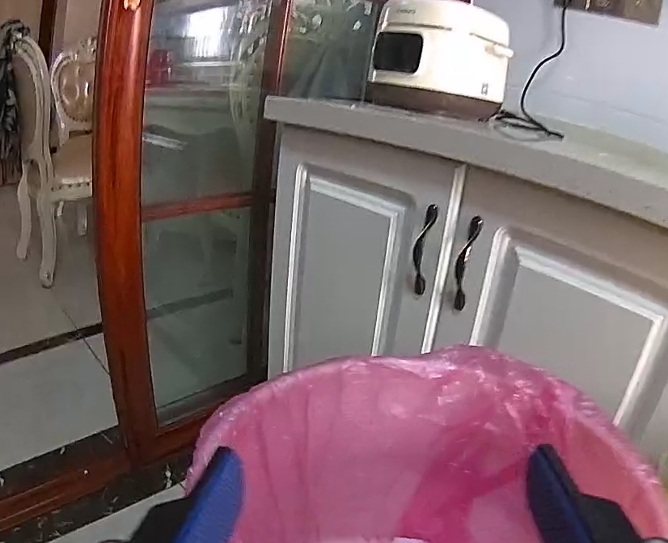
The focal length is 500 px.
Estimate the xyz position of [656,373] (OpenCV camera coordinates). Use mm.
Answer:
(356, 106, 462)

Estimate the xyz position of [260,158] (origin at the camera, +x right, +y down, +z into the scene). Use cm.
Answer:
(-16.5, -25.0, 107.5)

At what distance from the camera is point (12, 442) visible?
1.044 metres

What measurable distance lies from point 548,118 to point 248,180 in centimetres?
69.2

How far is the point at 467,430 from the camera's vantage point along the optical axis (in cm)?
31.1

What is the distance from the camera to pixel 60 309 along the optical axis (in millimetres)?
1721

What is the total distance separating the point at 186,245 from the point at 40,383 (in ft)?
2.432

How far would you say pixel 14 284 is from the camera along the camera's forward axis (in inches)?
73.82

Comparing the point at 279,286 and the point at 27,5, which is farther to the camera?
the point at 27,5

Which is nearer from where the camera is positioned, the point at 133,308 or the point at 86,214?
the point at 133,308

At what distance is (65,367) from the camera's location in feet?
4.523

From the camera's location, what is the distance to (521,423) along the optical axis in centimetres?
28.8

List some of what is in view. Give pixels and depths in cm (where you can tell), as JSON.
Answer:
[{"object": "rice cooker", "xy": [441, 57], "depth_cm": 81.8}, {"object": "pink bag", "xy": [388, 413], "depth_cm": 31.5}, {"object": "red-framed glass sliding door", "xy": [194, 121]}]

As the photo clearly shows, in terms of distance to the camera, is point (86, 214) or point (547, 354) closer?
point (547, 354)

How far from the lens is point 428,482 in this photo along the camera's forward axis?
33.4cm

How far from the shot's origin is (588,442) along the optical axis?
0.252 m

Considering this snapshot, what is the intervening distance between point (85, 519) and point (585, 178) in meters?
1.086

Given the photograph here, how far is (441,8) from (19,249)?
7.177 feet
